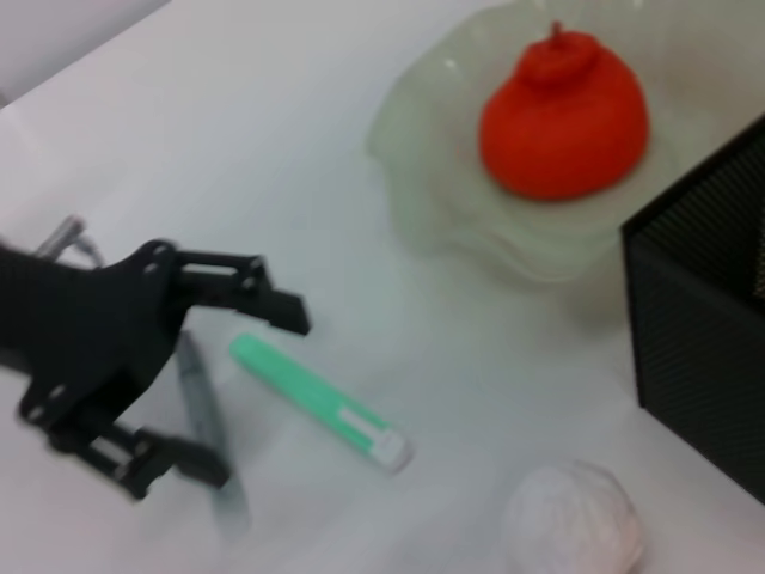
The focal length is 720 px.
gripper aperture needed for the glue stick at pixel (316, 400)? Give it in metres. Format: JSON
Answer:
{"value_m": 0.017}
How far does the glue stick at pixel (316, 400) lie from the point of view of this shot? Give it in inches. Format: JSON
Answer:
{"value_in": 13.8}
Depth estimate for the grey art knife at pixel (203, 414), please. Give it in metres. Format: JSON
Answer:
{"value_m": 0.366}
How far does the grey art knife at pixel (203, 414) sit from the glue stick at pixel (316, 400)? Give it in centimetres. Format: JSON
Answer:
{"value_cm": 6.1}
